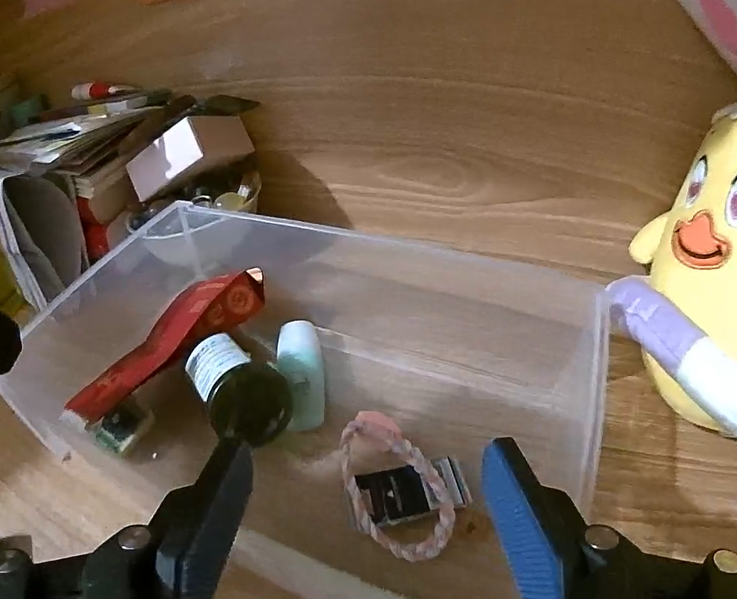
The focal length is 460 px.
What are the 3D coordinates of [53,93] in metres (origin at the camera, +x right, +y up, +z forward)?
(-0.331, 0.227, 0.368)

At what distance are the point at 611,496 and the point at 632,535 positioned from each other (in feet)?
0.079

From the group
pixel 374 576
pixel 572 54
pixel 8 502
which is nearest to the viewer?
pixel 374 576

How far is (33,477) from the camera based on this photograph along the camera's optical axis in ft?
0.667

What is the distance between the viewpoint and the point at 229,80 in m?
0.321

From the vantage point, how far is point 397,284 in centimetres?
23.9

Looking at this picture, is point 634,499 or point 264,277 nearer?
point 634,499

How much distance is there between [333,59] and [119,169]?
0.180m

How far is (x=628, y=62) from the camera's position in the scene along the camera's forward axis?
8.80 inches

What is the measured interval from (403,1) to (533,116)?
0.113 meters

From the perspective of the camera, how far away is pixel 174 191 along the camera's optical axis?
31.7 cm

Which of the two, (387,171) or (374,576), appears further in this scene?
(387,171)

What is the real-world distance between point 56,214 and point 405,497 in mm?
312

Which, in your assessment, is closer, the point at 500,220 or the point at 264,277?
the point at 264,277

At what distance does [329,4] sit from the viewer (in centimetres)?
26.4

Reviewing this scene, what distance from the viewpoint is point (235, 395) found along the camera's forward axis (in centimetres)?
18.8

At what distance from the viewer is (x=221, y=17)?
0.288m

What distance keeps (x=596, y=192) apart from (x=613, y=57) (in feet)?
0.316

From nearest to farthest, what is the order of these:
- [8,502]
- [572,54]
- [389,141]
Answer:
[8,502], [572,54], [389,141]

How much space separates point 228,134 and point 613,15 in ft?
0.915

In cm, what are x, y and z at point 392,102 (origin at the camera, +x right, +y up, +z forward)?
(1.7, 13.7, 29.7)

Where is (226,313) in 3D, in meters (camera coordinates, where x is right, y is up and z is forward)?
(-0.080, -0.007, 0.249)

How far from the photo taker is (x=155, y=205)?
0.306 meters
